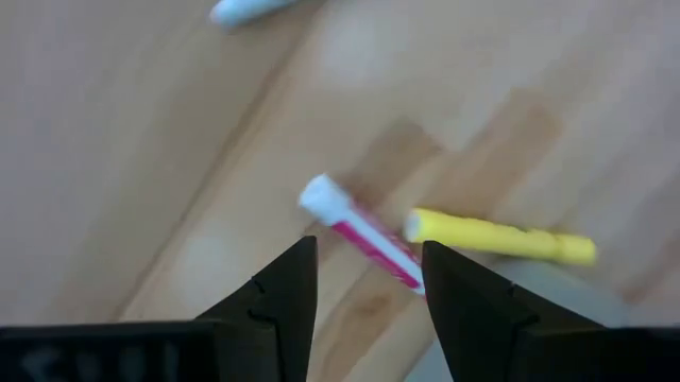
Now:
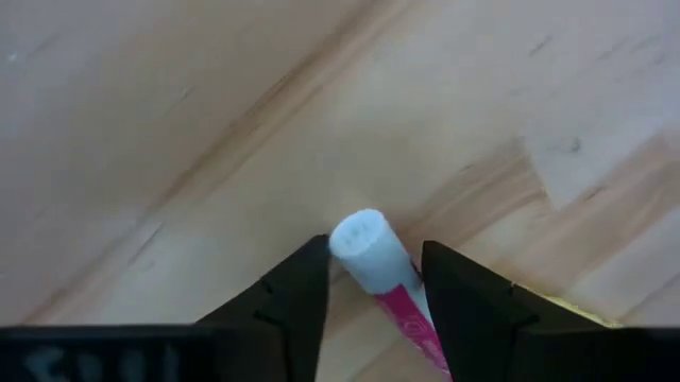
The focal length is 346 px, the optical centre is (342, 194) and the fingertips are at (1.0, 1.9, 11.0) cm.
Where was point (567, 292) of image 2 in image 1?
[491, 215]
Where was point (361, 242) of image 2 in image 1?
[320, 197]
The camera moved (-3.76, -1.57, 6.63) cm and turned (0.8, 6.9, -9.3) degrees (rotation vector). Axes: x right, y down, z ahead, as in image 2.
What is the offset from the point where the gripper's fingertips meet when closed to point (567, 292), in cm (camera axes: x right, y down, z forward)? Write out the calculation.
In image 1: (491, 215)
Lens distortion: small
Corrected for the turn = (491, 215) rotated by (-0.8, -6.9, 9.3) degrees = (439, 238)
Disparity in x = 439 - 567 = -128 px
Pixels from centre = 439 - 342 = 97 px
Depth = (focal length * move right - pixels from centre * move ahead) / disparity = (346 * (-3.76) - 97 * 6.63) / (-128) = (-1300.96 - 643.11) / (-128) = -1944.07 / (-128) = 15.2 cm
Right of the camera = (x - centre x) * depth / focal length = (567 - 342) * 15.2 / 346 = 9.9 cm
Down from the camera = (y - centre y) * depth / focal length = (292 - 194) * 15.2 / 346 = 4.3 cm
From the fingertips = (right, down, depth) - fingertips = (9.9, 4.3, 15.2) - (1.0, 1.9, 11.0) = (8.9, 2.4, 4.2) cm
Is that point where the fingertips would close? no
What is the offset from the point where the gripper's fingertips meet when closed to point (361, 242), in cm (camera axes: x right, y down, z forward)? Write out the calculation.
In image 1: (320, 197)
Lens distortion: small
Corrected for the turn = (320, 197) rotated by (-0.8, -6.9, 9.3) degrees = (277, 195)
Disparity in x = 277 - 361 = -84 px
Pixels from centre = 277 - 342 = -65 px
Depth = (focal length * move right - pixels from centre * move ahead) / disparity = (346 * (-3.76) - (-65) * 6.63) / (-84) = (-1300.96 - (-430.95)) / (-84) = -870.01 / (-84) = 10.4 cm
Right of the camera = (x - centre x) * depth / focal length = (361 - 342) * 10.4 / 346 = 0.6 cm
Down from the camera = (y - centre y) * depth / focal length = (242 - 194) * 10.4 / 346 = 1.4 cm
From the fingertips = (right, down, depth) - fingertips = (0.6, 1.4, 10.4) - (1.0, 1.9, 11.0) = (-0.4, -0.5, -0.6) cm
Is that point where the fingertips would close? yes
